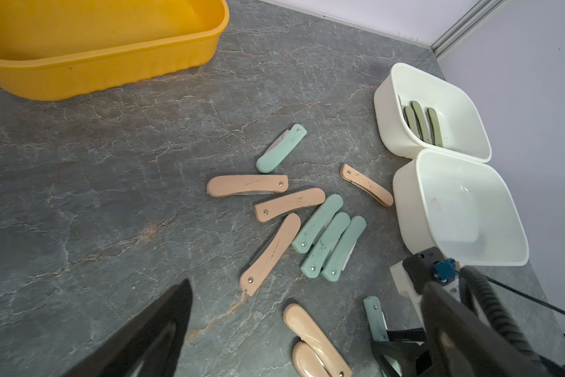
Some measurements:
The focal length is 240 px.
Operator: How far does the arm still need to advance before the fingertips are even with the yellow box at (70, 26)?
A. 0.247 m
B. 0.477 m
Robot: A.
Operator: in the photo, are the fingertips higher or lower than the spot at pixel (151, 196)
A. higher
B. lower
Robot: B.
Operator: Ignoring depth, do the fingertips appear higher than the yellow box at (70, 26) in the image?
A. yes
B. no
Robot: B.
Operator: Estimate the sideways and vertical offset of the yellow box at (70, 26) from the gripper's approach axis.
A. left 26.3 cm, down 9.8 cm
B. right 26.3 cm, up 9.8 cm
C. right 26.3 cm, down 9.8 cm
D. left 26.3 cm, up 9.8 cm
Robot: D.
